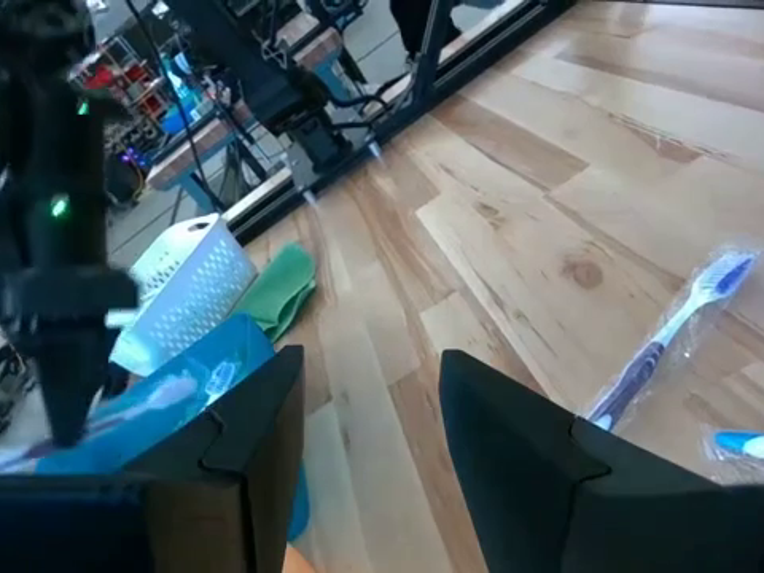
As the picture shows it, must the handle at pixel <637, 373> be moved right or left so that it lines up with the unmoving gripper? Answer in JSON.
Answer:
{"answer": "left"}
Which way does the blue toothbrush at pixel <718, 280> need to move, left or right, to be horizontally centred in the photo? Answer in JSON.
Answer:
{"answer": "left"}
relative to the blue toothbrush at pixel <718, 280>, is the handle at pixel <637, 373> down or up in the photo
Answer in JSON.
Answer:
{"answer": "down"}
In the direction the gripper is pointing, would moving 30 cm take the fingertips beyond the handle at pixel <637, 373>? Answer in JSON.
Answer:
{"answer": true}
